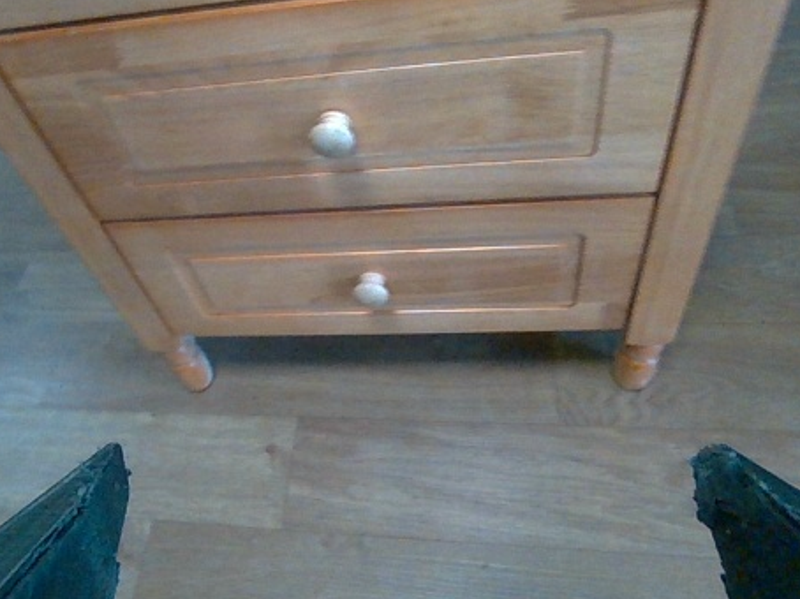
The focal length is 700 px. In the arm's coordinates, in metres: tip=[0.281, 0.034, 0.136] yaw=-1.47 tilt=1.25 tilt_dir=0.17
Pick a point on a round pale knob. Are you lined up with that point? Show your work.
Round pale knob: pixel (332, 138)
Where the gripper would land if it went straight down: below the image
Error right in the image ≈ -0.042 m
Error up in the image ≈ 0.277 m
Image right, in the arm's axes = (cos(yaw), sin(yaw)) = (cos(-1.47), sin(-1.47)) = (0.101, -0.995)
Image up, in the arm's axes = (-sin(yaw), cos(yaw)) = (0.995, 0.101)
Move = error right · image right + error up · image up = -0.042 · (0.101, -0.995) + 0.277 · (0.995, 0.101) = (0.271, 0.070) m
New position = tip + move = (0.281, 0.034) + (0.271, 0.070) = (0.552, 0.104) m
Distance to move = √(0.271² + 0.070²) = 0.280 m
Lined up (within 0.02 m)? 0.280 ≥ 0.02, so no
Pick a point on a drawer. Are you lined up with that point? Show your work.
Drawer: pixel (524, 265)
Where the gripper would land if it went straight down: below the image
Error right in the image ≈ 0.065 m
Error up in the image ≈ 0.293 m
Image right, in the arm's axes = (cos(yaw), sin(yaw)) = (cos(-1.47), sin(-1.47)) = (0.101, -0.995)
Image up, in the arm's axes = (-sin(yaw), cos(yaw)) = (0.995, 0.101)
Move = error right · image right + error up · image up = 0.065 · (0.101, -0.995) + 0.293 · (0.995, 0.101) = (0.298, -0.035) m
New position = tip + move = (0.281, 0.034) + (0.298, -0.035) = (0.579, -0.001) m
Distance to move = √(0.298² + (-0.035)²) = 0.300 m
Lined up (within 0.02 m)? 0.300 ≥ 0.02, so no
